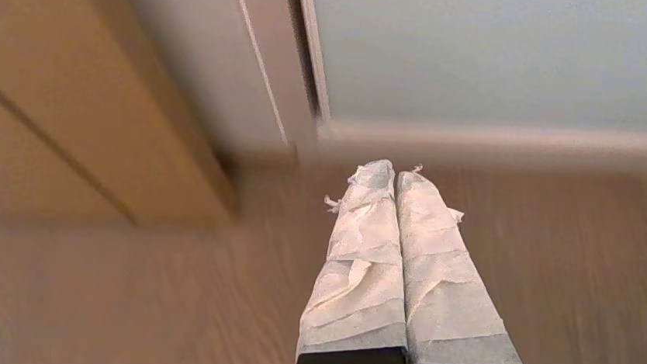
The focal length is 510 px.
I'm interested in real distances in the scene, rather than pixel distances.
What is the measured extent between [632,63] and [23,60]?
2.123 ft

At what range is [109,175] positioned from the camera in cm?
63.9

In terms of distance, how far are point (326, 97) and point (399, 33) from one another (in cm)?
15.7

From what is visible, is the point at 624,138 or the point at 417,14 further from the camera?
the point at 624,138

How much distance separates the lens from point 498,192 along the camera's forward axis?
2.558ft

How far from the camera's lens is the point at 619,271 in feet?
2.319

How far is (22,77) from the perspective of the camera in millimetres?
469

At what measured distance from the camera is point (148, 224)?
80.8 centimetres

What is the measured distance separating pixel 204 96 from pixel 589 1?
18.26 inches

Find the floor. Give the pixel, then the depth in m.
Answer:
(77, 335), 0.740 m

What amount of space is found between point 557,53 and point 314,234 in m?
0.416

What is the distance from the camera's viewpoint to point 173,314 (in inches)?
29.10

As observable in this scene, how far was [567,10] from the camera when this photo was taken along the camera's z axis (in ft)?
1.743

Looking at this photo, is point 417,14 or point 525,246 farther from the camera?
point 525,246

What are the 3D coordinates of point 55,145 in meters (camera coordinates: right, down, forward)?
(-0.302, -0.041, 0.579)

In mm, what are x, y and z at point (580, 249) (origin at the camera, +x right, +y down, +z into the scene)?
(382, 100, 726)

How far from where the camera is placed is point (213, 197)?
26.86 inches
